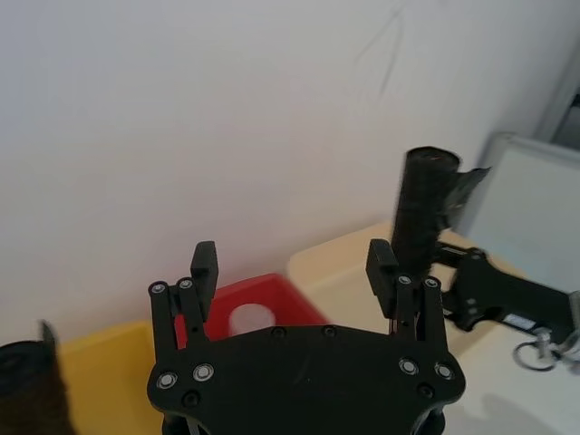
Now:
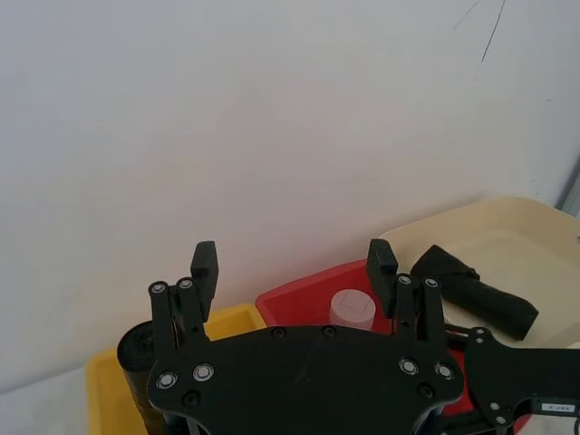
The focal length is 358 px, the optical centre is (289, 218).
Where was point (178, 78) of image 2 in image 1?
[44, 89]
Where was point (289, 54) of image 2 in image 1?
[173, 78]
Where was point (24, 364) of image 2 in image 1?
out of view
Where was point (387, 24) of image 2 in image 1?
[275, 59]
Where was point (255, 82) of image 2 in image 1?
[135, 101]
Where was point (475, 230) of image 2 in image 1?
hidden
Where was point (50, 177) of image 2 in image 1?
out of view
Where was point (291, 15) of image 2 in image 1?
[175, 40]
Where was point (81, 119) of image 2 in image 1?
out of view
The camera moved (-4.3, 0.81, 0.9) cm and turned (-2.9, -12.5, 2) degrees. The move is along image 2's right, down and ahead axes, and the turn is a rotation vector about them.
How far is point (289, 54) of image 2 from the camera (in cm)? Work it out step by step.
Match in image 1: (173, 78)
Lens distortion: small
Corrected for the turn = (173, 78) rotated by (2.9, 12.5, -2) degrees = (248, 66)
Parallax in x = 248 − 289 = -41 px
Pixels from centre = 248 − 289 = -41 px
Depth = (focal length × move right − pixels from centre × move ahead) / parallax = (358 × (-4.3) − (-41) × 0.9) / (-41) = (-1539.4 − (-36.9)) / (-41) = -1502.5 / (-41) = 36.6 cm
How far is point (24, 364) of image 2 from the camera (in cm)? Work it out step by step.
Match in image 1: out of view, so can't triangulate
Depth by eye ≈ 39.3 cm
